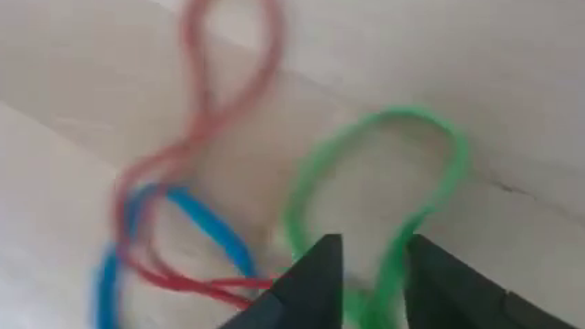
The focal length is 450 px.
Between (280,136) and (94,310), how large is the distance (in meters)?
0.08

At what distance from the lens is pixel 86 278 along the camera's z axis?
0.458ft

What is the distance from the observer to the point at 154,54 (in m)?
0.12

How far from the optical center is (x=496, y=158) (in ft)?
0.33

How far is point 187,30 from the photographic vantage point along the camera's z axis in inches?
4.75

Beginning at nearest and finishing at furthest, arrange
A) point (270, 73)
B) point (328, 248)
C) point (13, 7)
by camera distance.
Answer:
1. point (328, 248)
2. point (270, 73)
3. point (13, 7)

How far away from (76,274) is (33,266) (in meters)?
0.02

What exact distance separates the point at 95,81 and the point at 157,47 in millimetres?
22

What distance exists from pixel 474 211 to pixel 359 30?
0.166 ft

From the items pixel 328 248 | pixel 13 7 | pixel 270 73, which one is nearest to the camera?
pixel 328 248

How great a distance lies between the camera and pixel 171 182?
0.13m

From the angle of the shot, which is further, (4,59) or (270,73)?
(4,59)

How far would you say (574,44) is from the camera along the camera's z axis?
9.2cm

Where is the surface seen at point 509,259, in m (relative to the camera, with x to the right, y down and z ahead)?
(0.051, 0.022, 0.100)

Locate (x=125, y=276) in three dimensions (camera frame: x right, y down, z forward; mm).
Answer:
(-49, 33, 135)

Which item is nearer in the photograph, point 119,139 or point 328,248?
point 328,248

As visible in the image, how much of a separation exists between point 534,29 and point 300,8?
0.177 ft

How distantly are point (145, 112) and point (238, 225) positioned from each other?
40 mm

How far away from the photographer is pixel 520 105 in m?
0.10

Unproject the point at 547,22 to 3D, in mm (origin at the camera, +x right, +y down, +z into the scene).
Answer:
(55, -31, 93)

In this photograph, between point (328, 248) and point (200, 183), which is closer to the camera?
point (328, 248)

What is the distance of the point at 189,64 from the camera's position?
4.78 inches

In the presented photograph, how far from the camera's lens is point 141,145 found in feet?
0.42
